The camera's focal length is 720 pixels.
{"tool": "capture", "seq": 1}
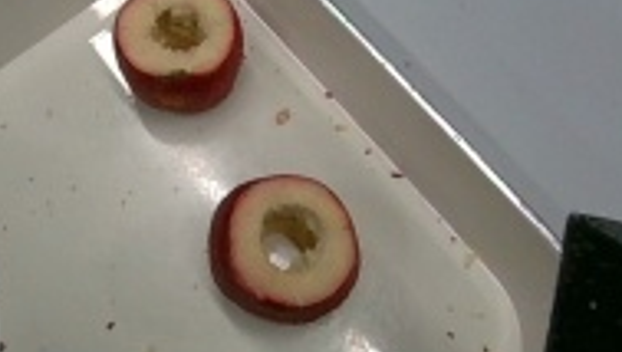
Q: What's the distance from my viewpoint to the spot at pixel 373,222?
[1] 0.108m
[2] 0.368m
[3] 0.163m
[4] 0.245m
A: 3
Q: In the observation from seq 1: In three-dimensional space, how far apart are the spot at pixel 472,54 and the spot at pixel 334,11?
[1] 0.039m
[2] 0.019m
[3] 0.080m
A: 1
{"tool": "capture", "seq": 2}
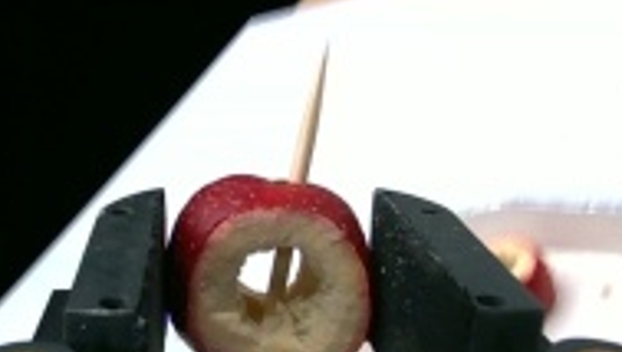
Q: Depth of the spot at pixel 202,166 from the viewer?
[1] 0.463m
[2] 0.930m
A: 1
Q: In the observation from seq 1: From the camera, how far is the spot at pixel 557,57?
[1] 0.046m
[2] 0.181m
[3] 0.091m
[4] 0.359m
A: 2
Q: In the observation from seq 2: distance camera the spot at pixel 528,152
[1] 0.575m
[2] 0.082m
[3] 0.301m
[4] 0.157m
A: 3
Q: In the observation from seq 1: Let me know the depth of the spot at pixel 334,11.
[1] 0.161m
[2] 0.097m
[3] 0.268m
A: 1
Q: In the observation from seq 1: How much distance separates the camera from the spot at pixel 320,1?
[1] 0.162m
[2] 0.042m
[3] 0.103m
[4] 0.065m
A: 1
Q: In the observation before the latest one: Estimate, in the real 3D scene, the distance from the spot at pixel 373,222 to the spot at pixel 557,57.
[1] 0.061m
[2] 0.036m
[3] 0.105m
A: 1
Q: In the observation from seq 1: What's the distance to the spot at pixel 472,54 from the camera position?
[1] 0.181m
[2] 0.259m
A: 1
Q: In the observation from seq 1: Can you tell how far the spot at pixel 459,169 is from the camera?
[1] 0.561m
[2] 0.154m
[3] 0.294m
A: 2
